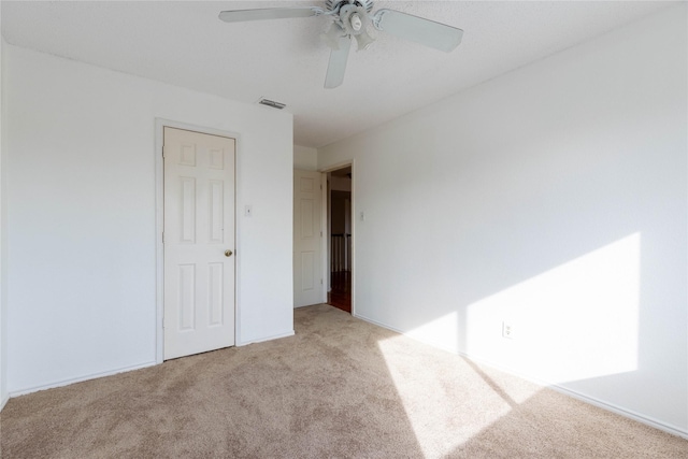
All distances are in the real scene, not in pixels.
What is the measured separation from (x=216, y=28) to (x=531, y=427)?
10.1 ft

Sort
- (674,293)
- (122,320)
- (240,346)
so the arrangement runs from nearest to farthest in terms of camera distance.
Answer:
(674,293) → (122,320) → (240,346)

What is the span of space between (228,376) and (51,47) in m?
2.69

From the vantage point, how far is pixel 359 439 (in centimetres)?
166

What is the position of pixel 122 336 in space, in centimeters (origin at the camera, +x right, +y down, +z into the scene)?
(-179, 86, 243)

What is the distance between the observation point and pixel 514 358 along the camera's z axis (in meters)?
2.38

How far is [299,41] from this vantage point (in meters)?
2.04

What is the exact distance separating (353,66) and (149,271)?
2.35 metres

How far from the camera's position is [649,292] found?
1.78 m

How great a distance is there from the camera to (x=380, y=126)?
3598 mm

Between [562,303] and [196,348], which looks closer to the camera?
[562,303]

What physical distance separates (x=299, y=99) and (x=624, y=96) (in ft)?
8.05

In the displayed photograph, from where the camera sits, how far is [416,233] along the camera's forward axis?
3174mm

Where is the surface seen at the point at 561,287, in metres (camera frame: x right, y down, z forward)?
(1.53, 0.41, 2.12)

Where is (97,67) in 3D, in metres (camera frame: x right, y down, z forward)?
(-1.91, -1.26, 2.34)

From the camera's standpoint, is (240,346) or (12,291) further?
(240,346)

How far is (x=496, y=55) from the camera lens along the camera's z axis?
7.17 feet

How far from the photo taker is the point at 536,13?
5.79 feet

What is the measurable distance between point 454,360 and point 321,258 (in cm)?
251

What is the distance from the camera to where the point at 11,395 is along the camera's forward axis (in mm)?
2045

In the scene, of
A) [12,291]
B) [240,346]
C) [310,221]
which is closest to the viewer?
[12,291]

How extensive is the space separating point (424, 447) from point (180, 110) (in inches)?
122

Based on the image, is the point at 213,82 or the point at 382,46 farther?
the point at 213,82
